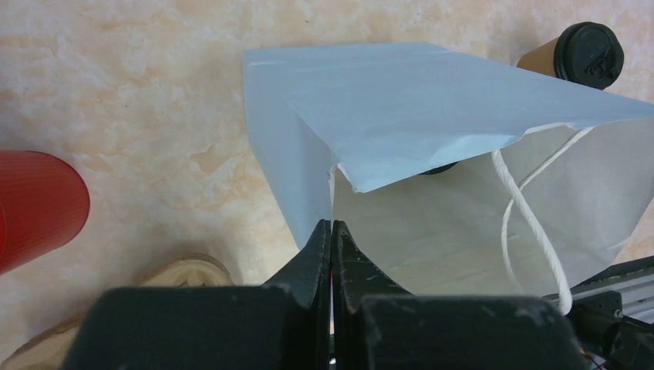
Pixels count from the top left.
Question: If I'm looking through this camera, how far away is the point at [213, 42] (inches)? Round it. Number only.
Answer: 15

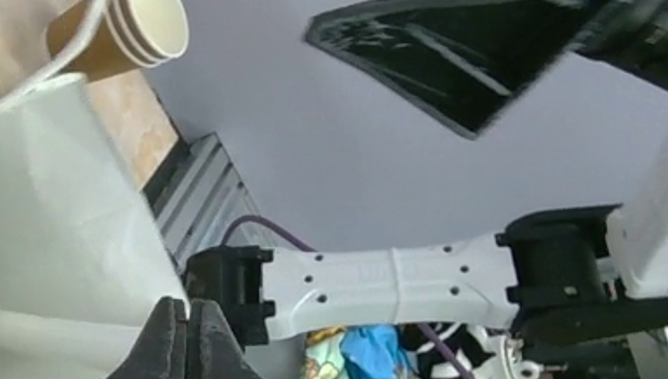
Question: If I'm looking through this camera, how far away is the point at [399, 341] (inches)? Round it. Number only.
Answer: 42

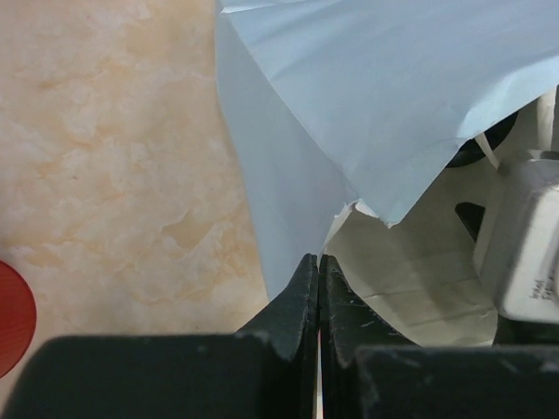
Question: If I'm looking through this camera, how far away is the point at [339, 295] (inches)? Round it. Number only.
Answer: 4

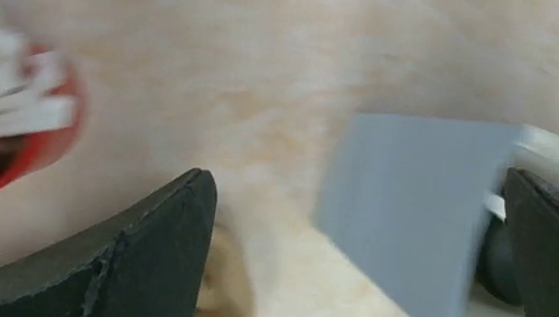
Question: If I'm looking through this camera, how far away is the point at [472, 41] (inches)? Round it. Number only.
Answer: 21

